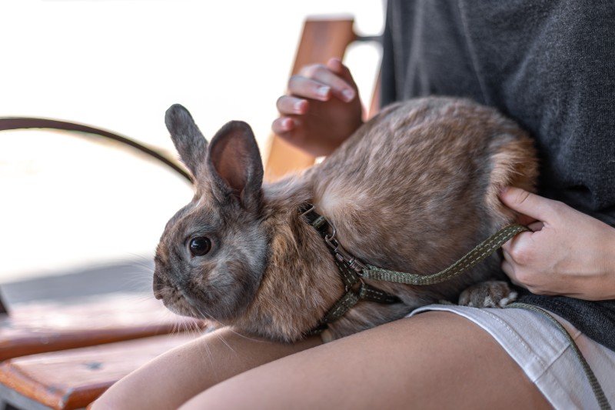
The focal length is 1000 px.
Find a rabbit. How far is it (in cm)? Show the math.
Position in the image: (368, 205)
Opposite edges: (156, 263), (534, 171)
Size in the image = sqrt((534 - 156)^2 + (263 - 171)^2) = 389 px
Real size ≈ 34.0 cm
Depth = focal length * real size / size in the image = 1000 * 34.0 / 389 = 87.4 cm
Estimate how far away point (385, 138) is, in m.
0.921
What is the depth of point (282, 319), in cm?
86.2
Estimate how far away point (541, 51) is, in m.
0.885
